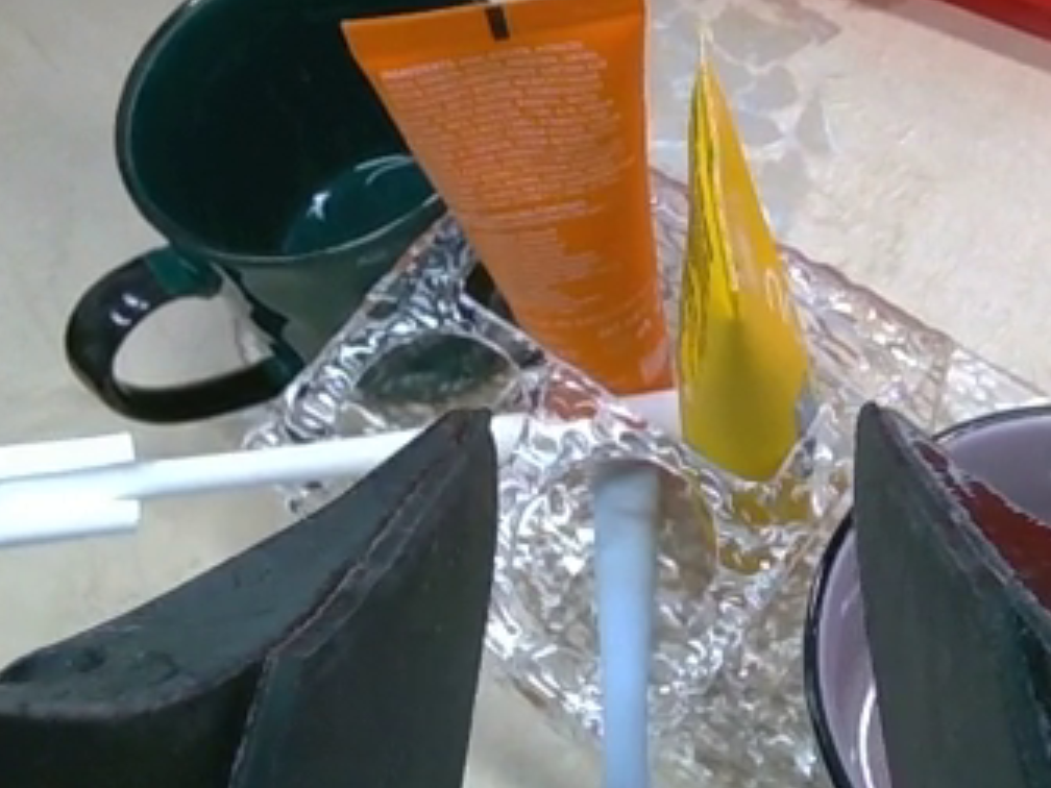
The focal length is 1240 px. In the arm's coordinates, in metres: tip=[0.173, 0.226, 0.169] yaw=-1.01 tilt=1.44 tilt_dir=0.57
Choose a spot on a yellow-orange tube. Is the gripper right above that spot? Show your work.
Yellow-orange tube: pixel (733, 286)
Going straight down, the gripper lands at: (721, 616)
Error right in the picture: about 0.007 m
Error up in the picture: about 0.026 m
Picture right, in the arm's axes = (cos(yaw), sin(yaw)) = (cos(-1.01), sin(-1.01)) = (0.532, -0.847)
Picture up, in the arm's axes = (-sin(yaw), cos(yaw)) = (0.847, 0.532)
Move = error right * picture right + error up * picture up = 0.007 * (0.532, -0.847) + 0.026 * (0.847, 0.532) = (0.026, 0.008) m
Goal = tip + move = (0.173, 0.226) + (0.026, 0.008) = (0.199, 0.234) m
Length of the move = sqrt(0.026^2 + 0.008^2) = 0.027 m
Lined up (within 0.02 m)? 0.027 >= 0.02, so no
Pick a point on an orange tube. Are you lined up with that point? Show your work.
Orange tube: pixel (527, 161)
Going straight down, the gripper lands at: (721, 616)
Error right in the picture: about -0.029 m
Error up in the picture: about 0.065 m
Picture right, in the arm's axes = (cos(yaw), sin(yaw)) = (cos(-1.01), sin(-1.01)) = (0.532, -0.847)
Picture up, in the arm's axes = (-sin(yaw), cos(yaw)) = (0.847, 0.532)
Move = error right * picture right + error up * picture up = -0.029 * (0.532, -0.847) + 0.065 * (0.847, 0.532) = (0.040, 0.059) m
Goal = tip + move = (0.173, 0.226) + (0.040, 0.059) = (0.213, 0.285) m
Length of the move = sqrt(0.040^2 + 0.059^2) = 0.071 m
Lined up (within 0.02 m)? 0.071 >= 0.02, so no
